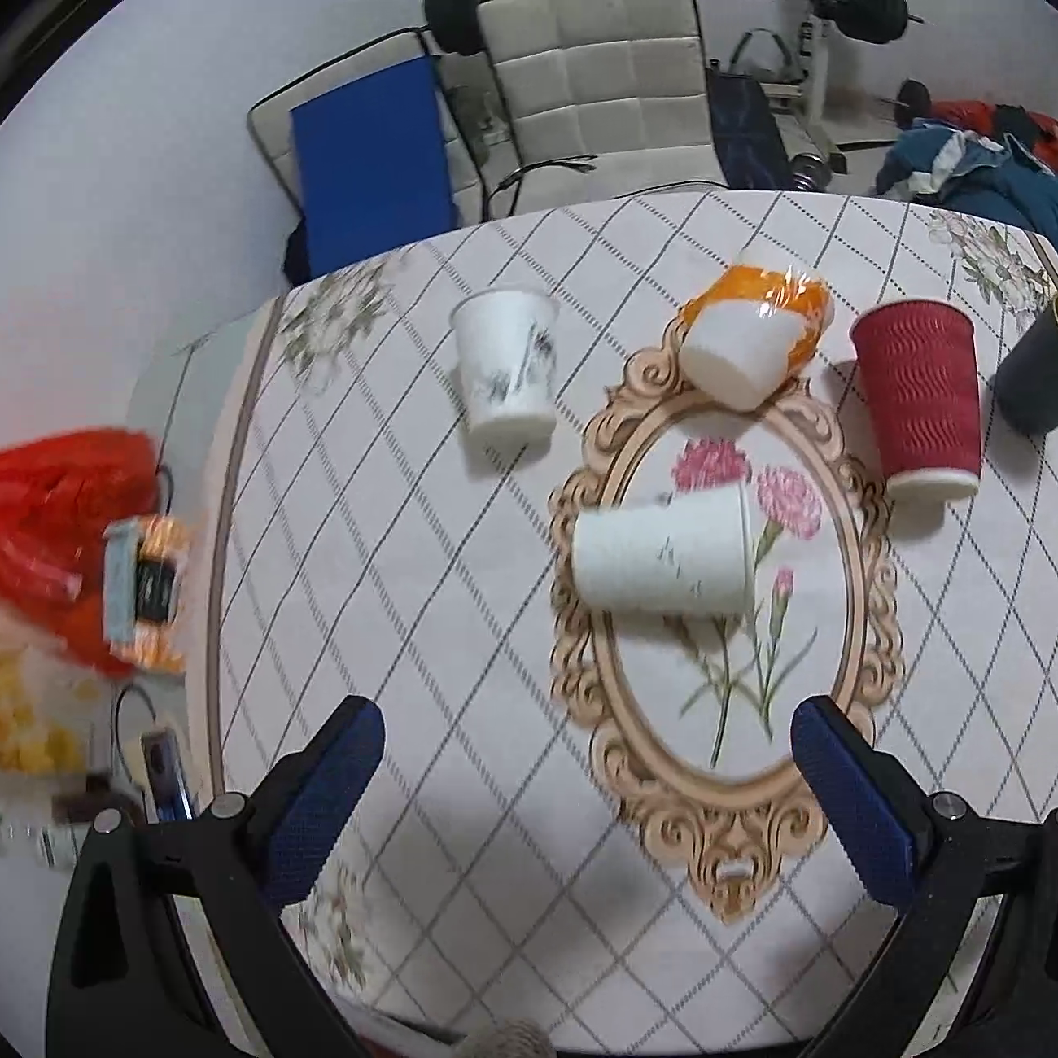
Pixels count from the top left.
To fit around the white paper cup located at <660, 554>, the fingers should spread 56 mm.
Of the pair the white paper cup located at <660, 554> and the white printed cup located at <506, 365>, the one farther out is the white printed cup.
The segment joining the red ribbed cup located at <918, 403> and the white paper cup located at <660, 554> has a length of 168 mm.
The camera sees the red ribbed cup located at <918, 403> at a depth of 219 mm.
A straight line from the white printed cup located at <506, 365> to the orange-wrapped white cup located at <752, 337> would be 139 mm long.
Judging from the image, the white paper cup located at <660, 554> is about 88 mm long.
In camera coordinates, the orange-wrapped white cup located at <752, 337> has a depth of 243 mm.
